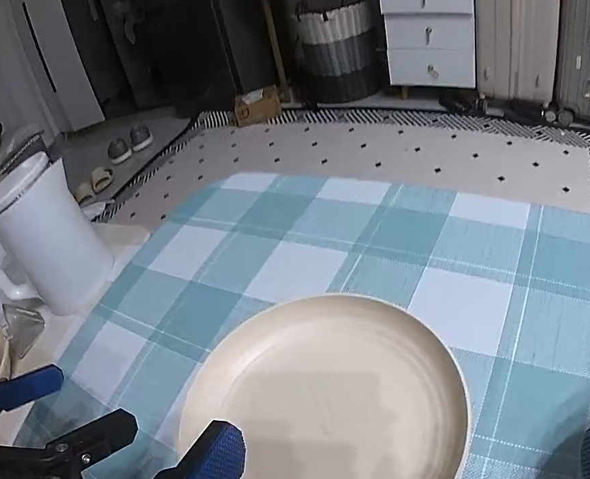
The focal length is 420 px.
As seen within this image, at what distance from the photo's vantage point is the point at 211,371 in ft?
1.064

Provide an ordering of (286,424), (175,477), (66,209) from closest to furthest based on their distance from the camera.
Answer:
(175,477) < (286,424) < (66,209)

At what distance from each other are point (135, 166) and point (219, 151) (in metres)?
0.560

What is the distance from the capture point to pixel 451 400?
0.255 m

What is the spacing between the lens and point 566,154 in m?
1.273

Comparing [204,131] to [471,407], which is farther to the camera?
[204,131]

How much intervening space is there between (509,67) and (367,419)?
1.638m

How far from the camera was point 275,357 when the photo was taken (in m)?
0.336

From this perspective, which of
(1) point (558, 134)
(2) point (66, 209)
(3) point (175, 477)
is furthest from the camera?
(1) point (558, 134)

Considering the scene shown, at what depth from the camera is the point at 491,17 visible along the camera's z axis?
1344 millimetres

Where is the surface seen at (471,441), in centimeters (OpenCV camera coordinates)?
(11.5, 13.6, 23.7)

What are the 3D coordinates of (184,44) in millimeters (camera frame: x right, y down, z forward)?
(-680, -1099, 2115)

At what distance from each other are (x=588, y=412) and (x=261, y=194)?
17.65 inches

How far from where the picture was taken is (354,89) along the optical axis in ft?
6.306

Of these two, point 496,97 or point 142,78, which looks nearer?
point 496,97

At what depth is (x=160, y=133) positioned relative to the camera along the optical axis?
236.9 centimetres

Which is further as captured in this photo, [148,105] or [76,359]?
[148,105]

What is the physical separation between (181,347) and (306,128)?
5.166 feet

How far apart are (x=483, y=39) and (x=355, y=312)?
5.108 ft

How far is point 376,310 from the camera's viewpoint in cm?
32.1

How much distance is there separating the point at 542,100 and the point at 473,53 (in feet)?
1.148

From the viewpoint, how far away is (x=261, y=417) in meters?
0.303

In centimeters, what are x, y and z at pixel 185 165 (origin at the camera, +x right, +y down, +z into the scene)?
(-53.1, -35.7, 191.3)
